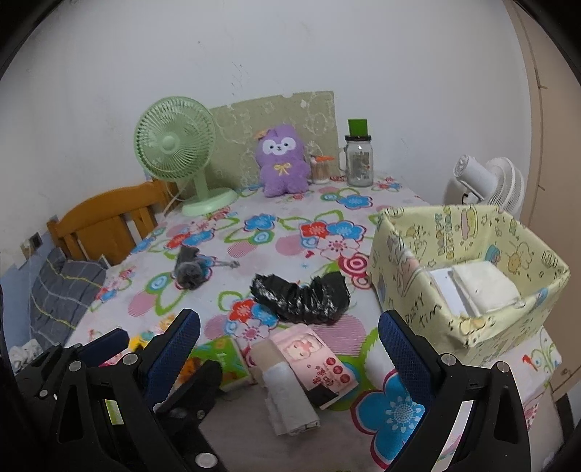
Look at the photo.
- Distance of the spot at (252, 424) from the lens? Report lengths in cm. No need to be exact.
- 14 centimetres.
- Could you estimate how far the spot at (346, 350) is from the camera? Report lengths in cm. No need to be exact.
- 20 centimetres.
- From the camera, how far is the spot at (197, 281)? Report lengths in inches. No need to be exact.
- 12 inches.
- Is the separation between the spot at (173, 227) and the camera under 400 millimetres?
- No.
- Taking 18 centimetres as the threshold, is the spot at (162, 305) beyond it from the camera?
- Yes.
